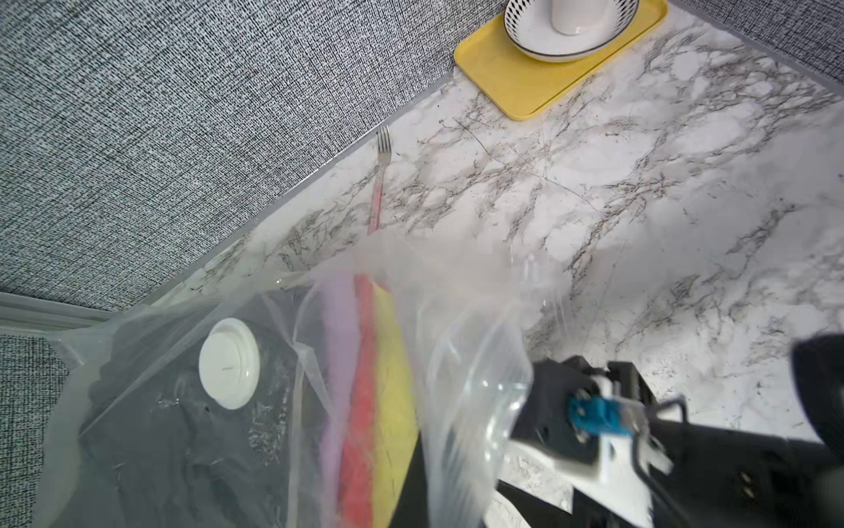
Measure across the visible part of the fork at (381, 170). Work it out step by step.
True size ≈ 18.8 cm
Opposite edges: (376, 230), (385, 125)
Apparent size = √((385 - 376)² + (230 - 125)²) = 105 px
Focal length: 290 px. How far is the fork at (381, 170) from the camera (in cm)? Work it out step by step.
Depth = focal length · true size / apparent size = 290 · 18.8 / 105 = 51.9 cm
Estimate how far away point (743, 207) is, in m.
0.367
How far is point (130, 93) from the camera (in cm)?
37.8
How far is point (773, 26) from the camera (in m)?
0.447
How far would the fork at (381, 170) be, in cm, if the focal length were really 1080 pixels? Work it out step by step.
Depth = focal length · true size / apparent size = 1080 · 18.8 / 105 = 193.4 cm
